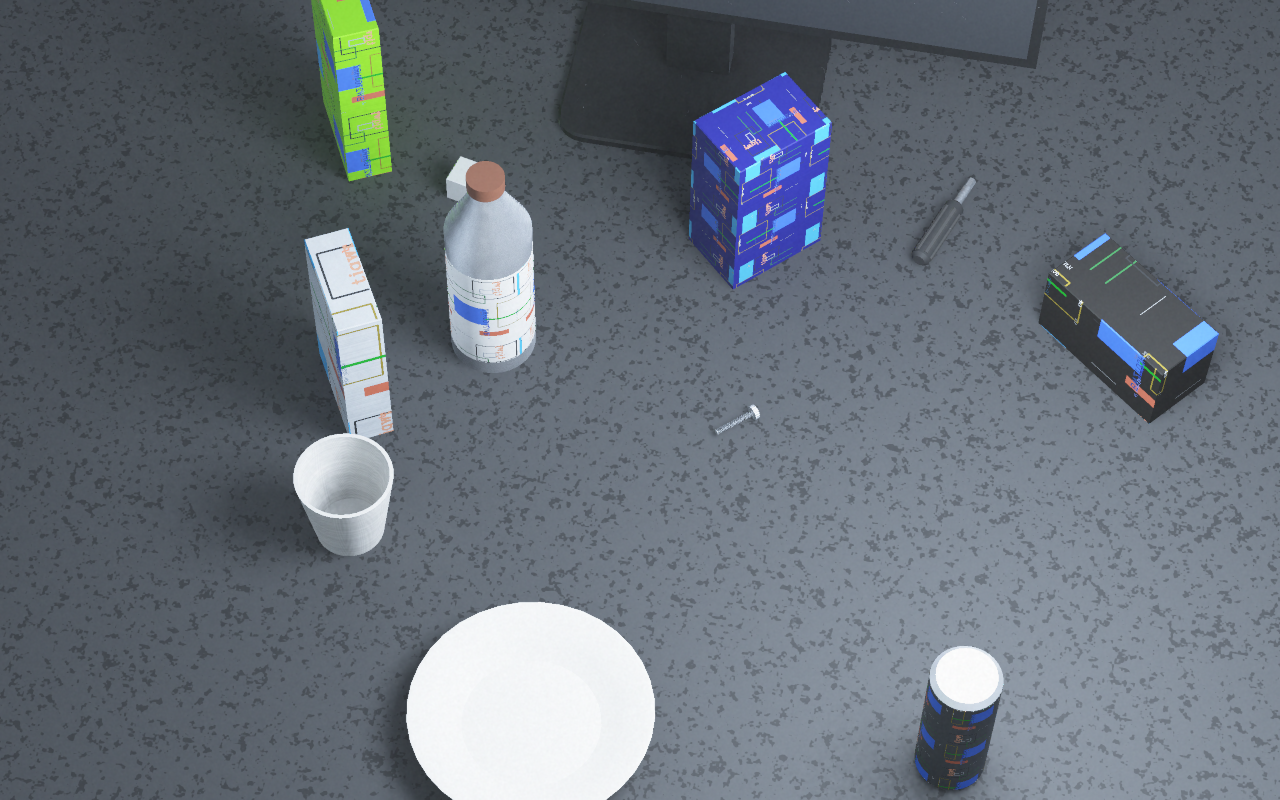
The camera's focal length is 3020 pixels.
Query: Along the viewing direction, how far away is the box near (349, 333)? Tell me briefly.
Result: Close to 230 cm.
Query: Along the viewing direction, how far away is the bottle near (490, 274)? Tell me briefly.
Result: Close to 235 cm.
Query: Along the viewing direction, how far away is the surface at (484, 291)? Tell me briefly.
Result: Close to 237 cm.
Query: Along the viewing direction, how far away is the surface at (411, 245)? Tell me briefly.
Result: Close to 254 cm.
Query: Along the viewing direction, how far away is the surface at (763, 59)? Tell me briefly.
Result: Close to 264 cm.
